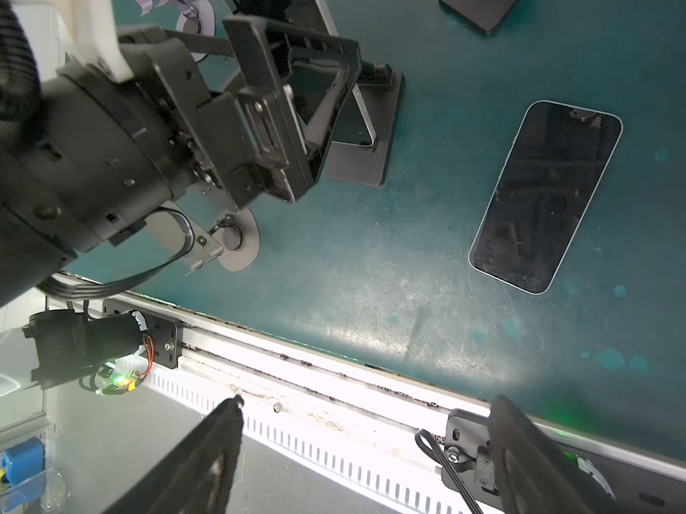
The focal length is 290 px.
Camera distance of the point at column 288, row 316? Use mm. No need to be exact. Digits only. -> 380
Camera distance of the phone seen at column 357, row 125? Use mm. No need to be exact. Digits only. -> 254
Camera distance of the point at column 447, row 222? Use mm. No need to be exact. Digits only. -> 282
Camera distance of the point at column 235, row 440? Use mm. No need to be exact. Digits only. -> 97
